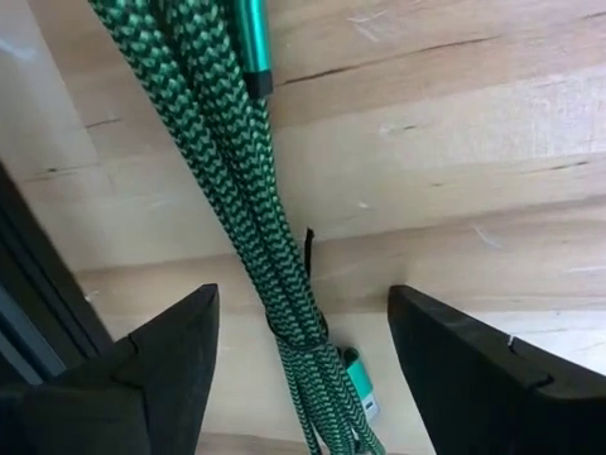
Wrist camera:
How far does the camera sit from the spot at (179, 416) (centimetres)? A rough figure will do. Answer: The camera sees the spot at (179, 416) at a depth of 7 cm.
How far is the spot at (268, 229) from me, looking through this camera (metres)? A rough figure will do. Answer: The spot at (268, 229) lies at roughly 0.08 m from the camera.
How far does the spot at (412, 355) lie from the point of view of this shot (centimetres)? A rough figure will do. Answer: In camera coordinates, the spot at (412, 355) has a depth of 9 cm.
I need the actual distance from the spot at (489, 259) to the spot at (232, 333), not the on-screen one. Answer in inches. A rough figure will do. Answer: Measured point to point, the spot at (489, 259) and the spot at (232, 333) are 3 in apart.
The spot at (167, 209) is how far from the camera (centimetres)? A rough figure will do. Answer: In camera coordinates, the spot at (167, 209) has a depth of 9 cm.
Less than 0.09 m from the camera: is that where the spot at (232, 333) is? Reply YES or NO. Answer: NO
